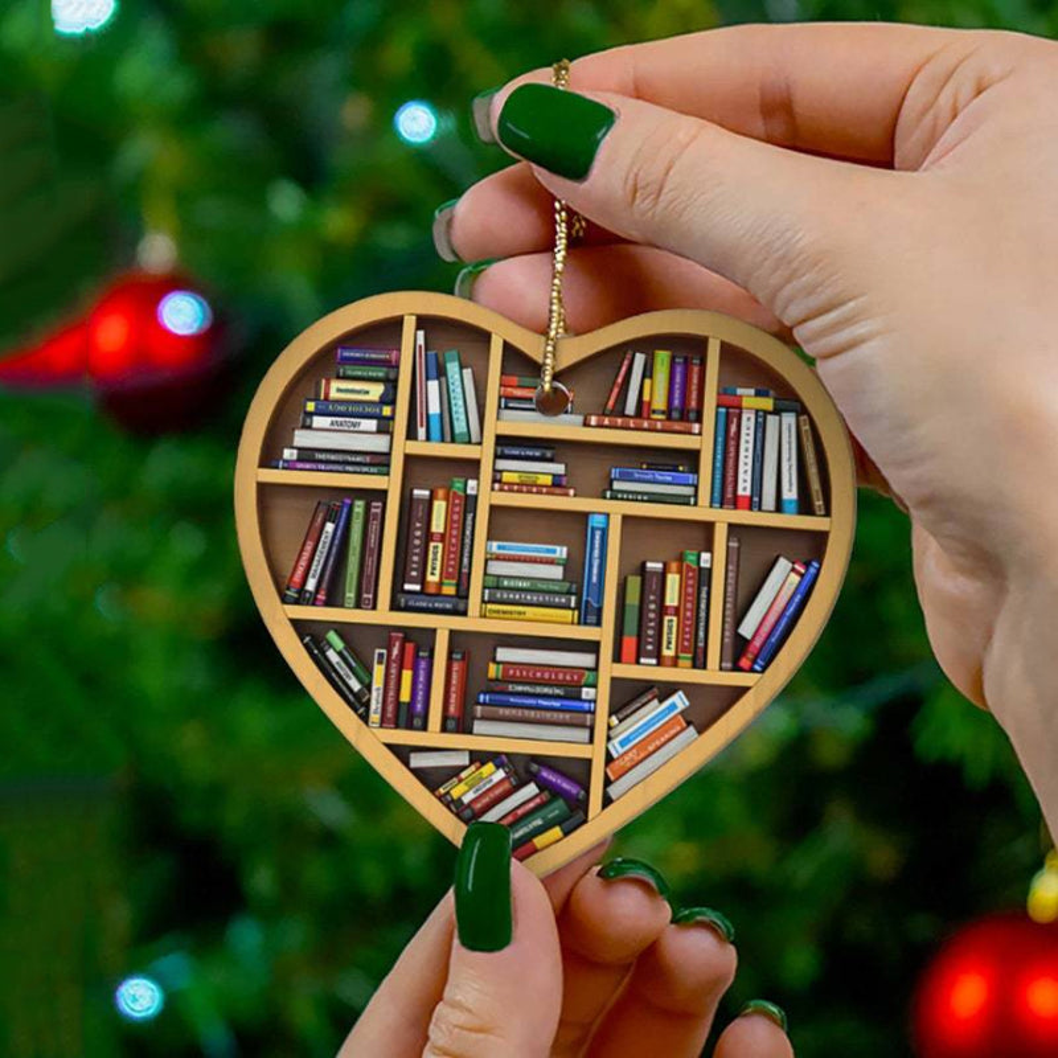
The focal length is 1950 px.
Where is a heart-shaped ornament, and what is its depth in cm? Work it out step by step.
Pixel: (558, 534)
Endpoints: (246, 561), (844, 561)
Apparent size = 844 - 246 = 598 px
Physical size: about 8.7 cm
Distance = focal length * physical size / apparent size = 1950 * 8.7 / 598 = 28.4 cm
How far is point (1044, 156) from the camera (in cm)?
26.3
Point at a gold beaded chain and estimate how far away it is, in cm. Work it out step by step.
Pixel: (556, 304)
Endpoints: (550, 413), (566, 61)
Apparent size = sqrt((566 - 550)^2 + (413 - 61)^2) = 352 px
Physical size: about 5.3 cm
Distance = focal length * physical size / apparent size = 1950 * 5.3 / 352 = 29.4 cm
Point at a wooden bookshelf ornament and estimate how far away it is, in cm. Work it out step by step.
Pixel: (542, 520)
Endpoints: (236, 488), (844, 573)
Apparent size = sqrt((844 - 236)^2 + (573 - 488)^2) = 614 px
Physical size: about 9.0 cm
Distance = focal length * physical size / apparent size = 1950 * 9.0 / 614 = 28.6 cm
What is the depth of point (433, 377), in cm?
28.8
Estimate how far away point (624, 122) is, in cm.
27.4
